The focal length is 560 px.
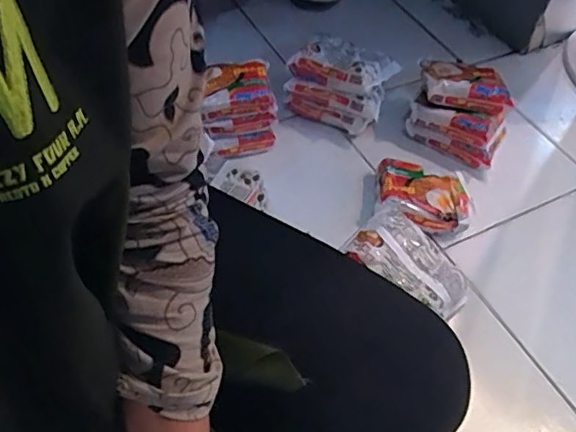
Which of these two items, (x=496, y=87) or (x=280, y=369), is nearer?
(x=280, y=369)

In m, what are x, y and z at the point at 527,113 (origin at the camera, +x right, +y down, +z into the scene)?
(0.402, -0.172, 0.948)

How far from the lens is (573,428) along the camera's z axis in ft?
1.938

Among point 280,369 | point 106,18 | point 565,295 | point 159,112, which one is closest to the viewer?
point 106,18

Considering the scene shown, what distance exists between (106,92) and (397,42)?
0.891 meters

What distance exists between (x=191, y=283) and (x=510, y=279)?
596mm

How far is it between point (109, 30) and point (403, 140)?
0.676 metres

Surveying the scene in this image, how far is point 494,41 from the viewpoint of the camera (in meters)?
1.080

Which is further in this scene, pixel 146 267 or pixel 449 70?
pixel 449 70

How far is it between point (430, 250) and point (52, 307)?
0.436 metres

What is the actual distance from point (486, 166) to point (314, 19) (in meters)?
0.449

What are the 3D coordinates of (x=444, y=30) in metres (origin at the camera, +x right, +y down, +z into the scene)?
(0.304, -0.361, 1.098)

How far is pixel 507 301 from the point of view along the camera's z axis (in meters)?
0.790

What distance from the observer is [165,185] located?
1.093 ft

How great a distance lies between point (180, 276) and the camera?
0.352 m

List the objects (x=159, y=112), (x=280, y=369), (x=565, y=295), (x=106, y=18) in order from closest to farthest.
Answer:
1. (x=106, y=18)
2. (x=159, y=112)
3. (x=280, y=369)
4. (x=565, y=295)

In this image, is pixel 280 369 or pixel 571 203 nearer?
pixel 280 369

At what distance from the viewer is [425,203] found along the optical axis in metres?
0.736

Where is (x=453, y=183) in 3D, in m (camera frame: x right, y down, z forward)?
(0.224, -0.044, 0.763)

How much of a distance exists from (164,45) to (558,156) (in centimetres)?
77.9

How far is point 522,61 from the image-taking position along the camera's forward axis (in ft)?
3.386

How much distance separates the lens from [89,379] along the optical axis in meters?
0.307

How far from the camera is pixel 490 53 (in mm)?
1075
